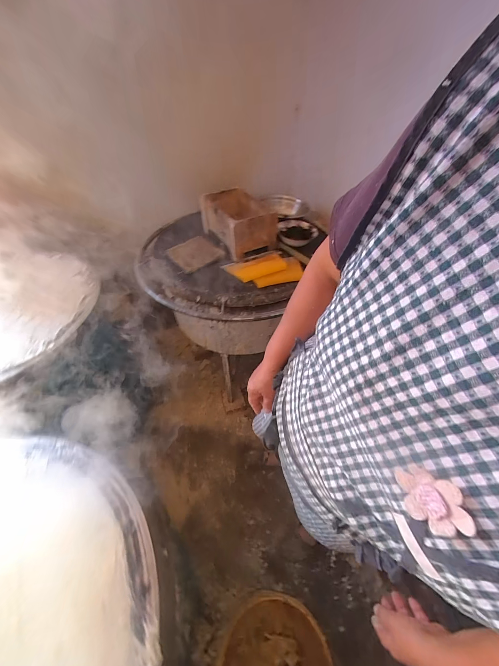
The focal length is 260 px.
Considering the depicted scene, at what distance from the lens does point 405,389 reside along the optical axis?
175mm

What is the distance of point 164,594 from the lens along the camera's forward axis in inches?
15.72

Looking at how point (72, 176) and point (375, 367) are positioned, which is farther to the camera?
point (72, 176)

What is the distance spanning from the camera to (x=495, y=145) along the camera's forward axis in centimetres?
13.9

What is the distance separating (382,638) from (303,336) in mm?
487

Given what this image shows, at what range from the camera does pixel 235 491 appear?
109.5cm

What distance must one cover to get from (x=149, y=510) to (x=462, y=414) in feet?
3.980

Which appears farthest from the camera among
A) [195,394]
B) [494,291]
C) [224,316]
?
[195,394]

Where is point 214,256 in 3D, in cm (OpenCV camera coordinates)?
(-12.1, -26.6, 90.9)

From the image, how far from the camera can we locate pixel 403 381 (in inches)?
6.89

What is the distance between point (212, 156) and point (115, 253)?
2.529 ft

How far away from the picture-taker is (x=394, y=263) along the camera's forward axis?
0.606 ft

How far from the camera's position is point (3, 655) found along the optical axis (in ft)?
1.096

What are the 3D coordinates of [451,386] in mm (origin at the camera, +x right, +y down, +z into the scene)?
(115, 31, 150)

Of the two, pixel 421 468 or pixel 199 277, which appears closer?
pixel 421 468

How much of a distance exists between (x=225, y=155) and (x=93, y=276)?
744mm

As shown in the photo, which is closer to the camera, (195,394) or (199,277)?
(199,277)

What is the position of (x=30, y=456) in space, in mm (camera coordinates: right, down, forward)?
(-425, 239, 508)

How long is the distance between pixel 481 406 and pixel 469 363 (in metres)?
0.024

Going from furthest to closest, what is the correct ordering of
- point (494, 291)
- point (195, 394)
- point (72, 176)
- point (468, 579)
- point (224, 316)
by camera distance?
point (195, 394) → point (72, 176) → point (224, 316) → point (468, 579) → point (494, 291)

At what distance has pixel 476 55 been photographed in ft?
0.459

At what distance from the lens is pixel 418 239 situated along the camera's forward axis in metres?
0.171

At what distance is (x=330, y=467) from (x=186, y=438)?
44.03 inches
